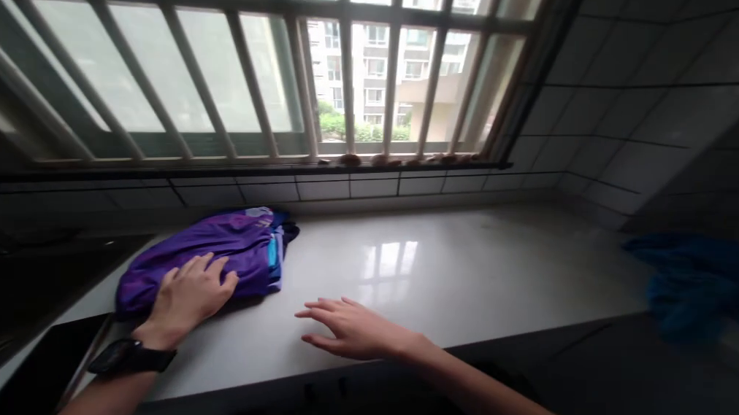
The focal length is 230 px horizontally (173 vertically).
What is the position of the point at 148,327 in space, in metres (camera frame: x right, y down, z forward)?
(-0.258, 0.186, 0.255)

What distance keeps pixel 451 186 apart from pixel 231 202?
0.664 meters

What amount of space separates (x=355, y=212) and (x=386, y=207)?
0.340 feet

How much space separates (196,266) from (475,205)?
750 millimetres

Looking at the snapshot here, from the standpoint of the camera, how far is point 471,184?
2.513 ft

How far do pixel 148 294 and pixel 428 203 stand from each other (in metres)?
0.706

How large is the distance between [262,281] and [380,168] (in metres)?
0.476

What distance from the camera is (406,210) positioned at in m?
0.738

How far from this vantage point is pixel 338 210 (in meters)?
0.714

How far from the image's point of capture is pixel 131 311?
329mm

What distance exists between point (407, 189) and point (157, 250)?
62.1cm

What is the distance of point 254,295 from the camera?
39.0cm

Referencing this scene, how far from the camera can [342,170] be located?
2.154 feet

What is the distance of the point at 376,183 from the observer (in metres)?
0.704

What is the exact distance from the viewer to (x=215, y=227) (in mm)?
495

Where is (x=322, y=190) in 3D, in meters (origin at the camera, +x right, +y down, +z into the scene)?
(-0.135, -0.063, 0.688)

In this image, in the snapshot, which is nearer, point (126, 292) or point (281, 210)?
point (126, 292)

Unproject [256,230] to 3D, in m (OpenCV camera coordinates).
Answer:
(-0.245, 0.069, 0.503)

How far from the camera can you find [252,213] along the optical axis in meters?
0.571
